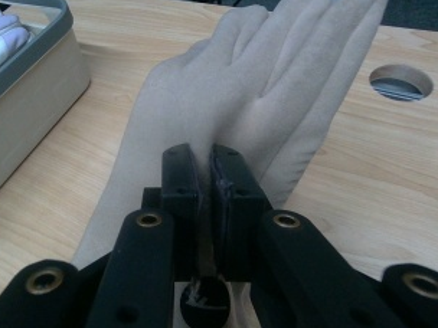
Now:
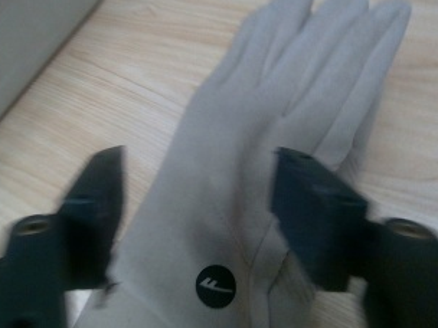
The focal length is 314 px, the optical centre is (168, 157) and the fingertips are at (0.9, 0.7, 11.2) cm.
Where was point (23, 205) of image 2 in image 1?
[27, 254]
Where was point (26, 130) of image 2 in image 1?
[27, 192]
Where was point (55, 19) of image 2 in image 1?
[54, 104]
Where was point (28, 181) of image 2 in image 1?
[30, 235]
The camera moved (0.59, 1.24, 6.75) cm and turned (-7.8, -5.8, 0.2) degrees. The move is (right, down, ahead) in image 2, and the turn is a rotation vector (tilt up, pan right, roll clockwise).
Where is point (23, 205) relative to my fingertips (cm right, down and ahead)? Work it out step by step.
In image 1: (27, 254)
Lens distortion: small
Without the rotation = (27, 254) rotated by (7.8, 5.8, -0.2) degrees = (68, 206)
Parallax in x = 68 - 23 = 45 px
Pixels from centre = 68 - 168 = -100 px
Depth = (focal length · move right - pixels from centre · move ahead) / parallax = (314 · 0.59 - (-100) · 6.75) / 45 = (185.26 - (-675)) / 45 = 860.26 / 45 = 19.1 cm
Right of the camera = (x - centre x) · depth / focal length = (23 - 168) · 19.1 / 314 = -8.8 cm
Down from the camera = (y - centre y) · depth / focal length = (205 - 157) · 19.1 / 314 = 2.9 cm
Offset = (right, down, depth) - fingertips = (-8.8, 2.9, 19.1) - (0.9, 0.7, 11.2) = (-9.7, 2.2, 7.9) cm
Would closing now pinch that exact spot? no
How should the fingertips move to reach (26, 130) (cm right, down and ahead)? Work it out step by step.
In image 1: (27, 192)
Lens distortion: small
Without the rotation = (27, 192) rotated by (7.8, 5.8, -0.2) degrees = (64, 149)
Parallax in x = 64 - 26 = 38 px
Pixels from centre = 64 - 168 = -104 px
Depth = (focal length · move right - pixels from centre · move ahead) / parallax = (314 · 0.59 - (-104) · 6.75) / 38 = (185.26 - (-702)) / 38 = 887.26 / 38 = 23.3 cm
Right of the camera = (x - centre x) · depth / focal length = (26 - 168) · 23.3 / 314 = -10.5 cm
Down from the camera = (y - centre y) · depth / focal length = (130 - 157) · 23.3 / 314 = -2.0 cm
Offset = (right, down, depth) - fingertips = (-10.5, -2.0, 23.3) - (0.9, 0.7, 11.2) = (-11.4, -2.7, 12.1) cm
Would closing now pinch that exact spot? no
